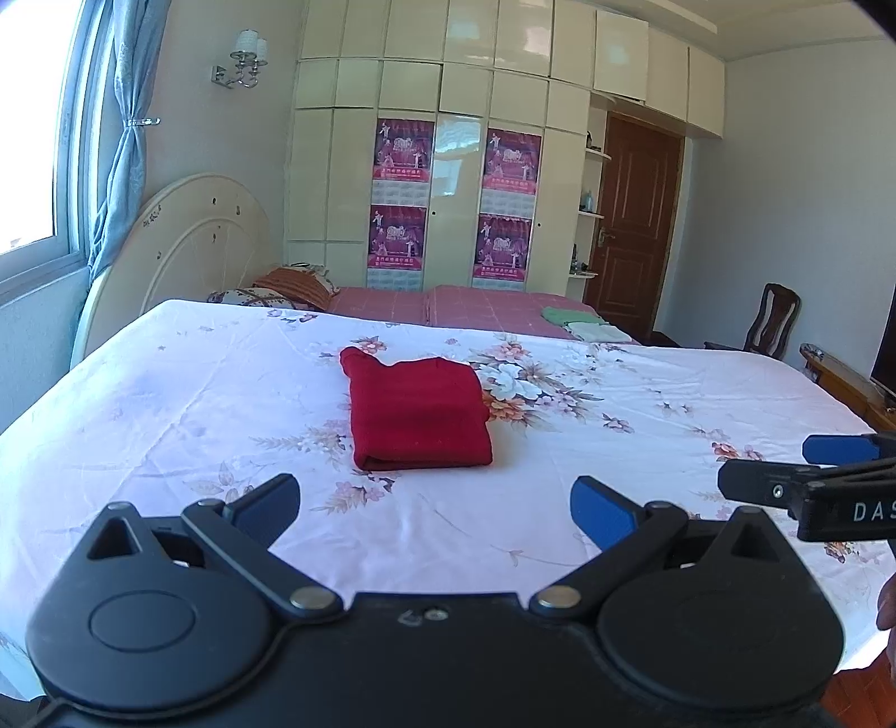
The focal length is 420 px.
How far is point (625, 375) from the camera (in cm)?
78.3
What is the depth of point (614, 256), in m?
3.286
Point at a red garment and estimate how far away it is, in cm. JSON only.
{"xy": [415, 413], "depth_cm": 51.8}
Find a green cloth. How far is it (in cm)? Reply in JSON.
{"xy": [558, 317], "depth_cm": 190.4}
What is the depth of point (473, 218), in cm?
267.4
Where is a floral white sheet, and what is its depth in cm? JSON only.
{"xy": [200, 400], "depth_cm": 54.3}
